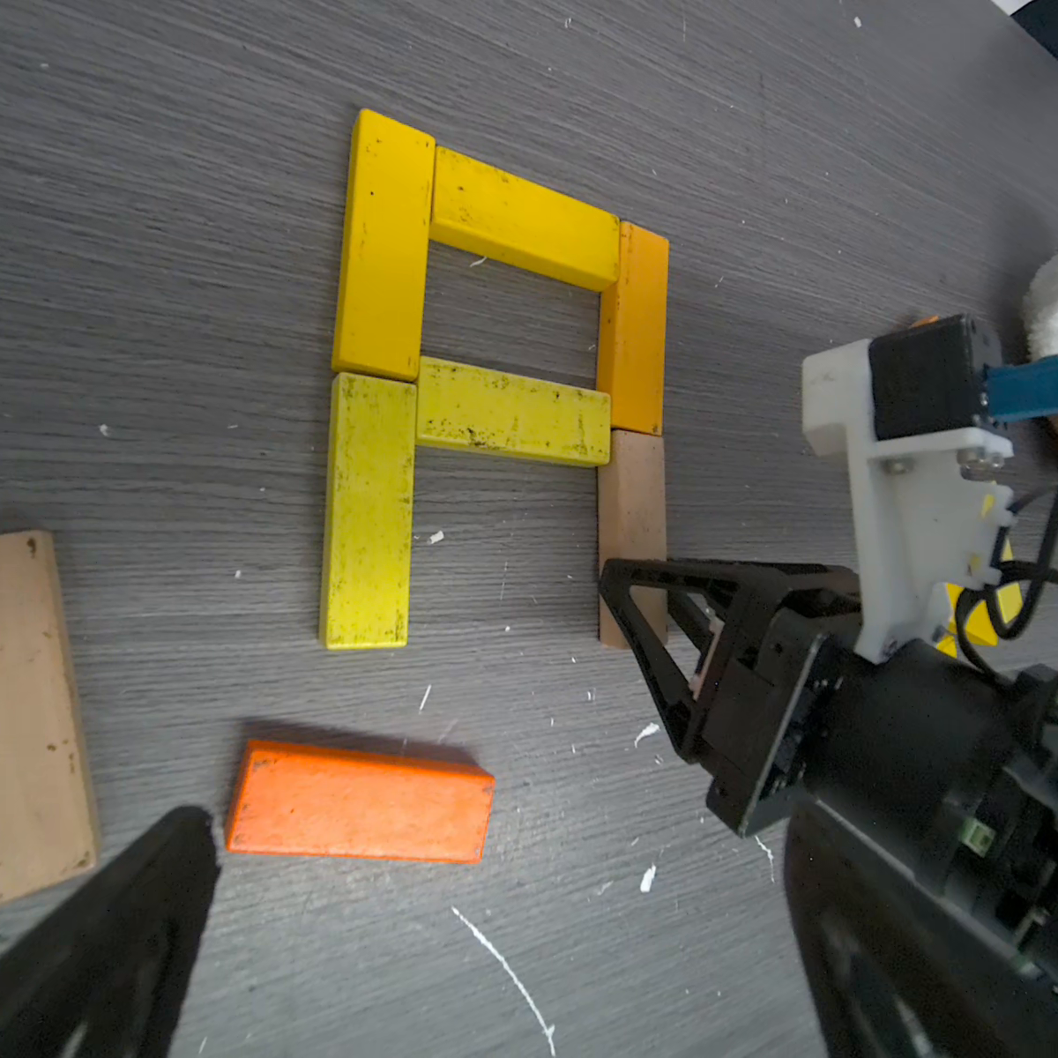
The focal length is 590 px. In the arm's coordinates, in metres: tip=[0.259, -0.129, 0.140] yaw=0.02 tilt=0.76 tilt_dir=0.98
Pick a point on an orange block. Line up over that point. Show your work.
Orange block: at (324, 802)
Going straight down, the gripper lands at: (311, 710)
Offset right in the image ≈ 0.001 m
Offset up in the image ≈ -0.025 m
Image right, in the arm's axes = (cos(yaw), sin(yaw)) = (cos(0.02), sin(0.02)) = (1.000, 0.020)
Image up, in the arm's axes = (-sin(yaw), cos(yaw)) = (-0.020, 1.000)
Move = offset right * image right + offset up * image up = 0.001 * (1.000, 0.020) + (-0.025) * (-0.020, 1.000) = (0.002, -0.025) m
New position = tip + move = (0.259, -0.129) + (0.002, -0.025) = (0.261, -0.154) m
Length of the move = sqrt(0.002^2 + (-0.025)^2) = 0.025 m
Lined up already (within 0.02 m)? 0.025 >= 0.02, so no
